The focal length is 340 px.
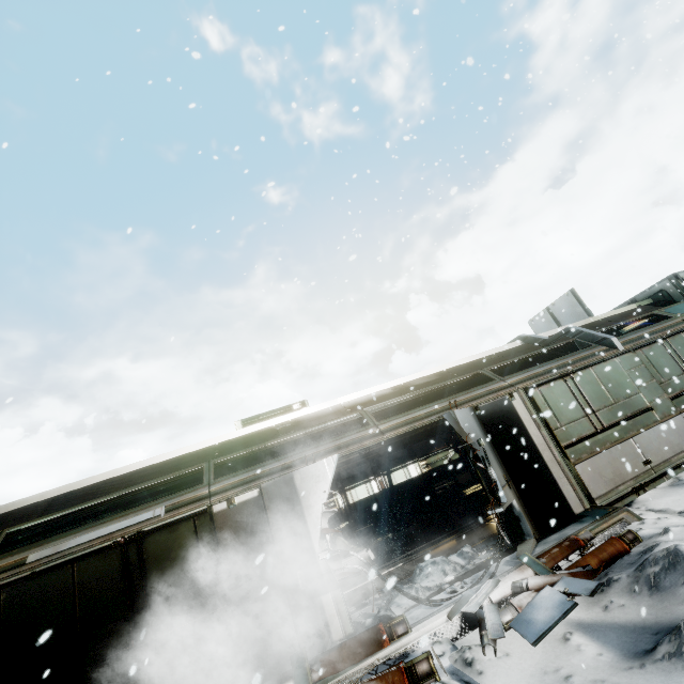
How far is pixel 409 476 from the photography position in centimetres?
1491

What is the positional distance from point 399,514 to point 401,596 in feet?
27.2

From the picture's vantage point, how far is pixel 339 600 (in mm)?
5707

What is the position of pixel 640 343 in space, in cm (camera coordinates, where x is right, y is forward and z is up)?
(824, 944, -4)

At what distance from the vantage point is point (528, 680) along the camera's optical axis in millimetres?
3840

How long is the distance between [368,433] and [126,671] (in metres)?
5.20

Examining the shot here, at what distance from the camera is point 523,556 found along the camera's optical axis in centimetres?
571

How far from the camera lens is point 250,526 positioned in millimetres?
6035

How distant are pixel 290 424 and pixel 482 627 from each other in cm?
608

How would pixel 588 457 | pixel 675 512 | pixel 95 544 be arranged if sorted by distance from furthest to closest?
pixel 588 457 → pixel 675 512 → pixel 95 544

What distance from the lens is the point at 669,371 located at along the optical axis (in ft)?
29.2

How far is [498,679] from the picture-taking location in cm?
399

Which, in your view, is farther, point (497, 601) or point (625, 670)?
point (497, 601)

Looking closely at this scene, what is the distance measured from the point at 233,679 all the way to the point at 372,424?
4.67m

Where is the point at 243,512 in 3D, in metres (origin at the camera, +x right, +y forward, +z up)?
(-1.77, 6.11, -3.05)

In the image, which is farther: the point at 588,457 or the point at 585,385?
the point at 585,385

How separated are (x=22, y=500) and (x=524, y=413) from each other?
38.9ft

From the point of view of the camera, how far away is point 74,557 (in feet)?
17.4

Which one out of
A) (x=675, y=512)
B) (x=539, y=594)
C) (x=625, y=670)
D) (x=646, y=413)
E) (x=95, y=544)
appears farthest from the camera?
(x=646, y=413)

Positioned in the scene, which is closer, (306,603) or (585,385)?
(306,603)

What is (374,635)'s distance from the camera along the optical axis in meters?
4.97

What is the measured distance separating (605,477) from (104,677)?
9503 millimetres

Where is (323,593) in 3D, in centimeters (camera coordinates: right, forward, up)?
(-29, 534, -393)
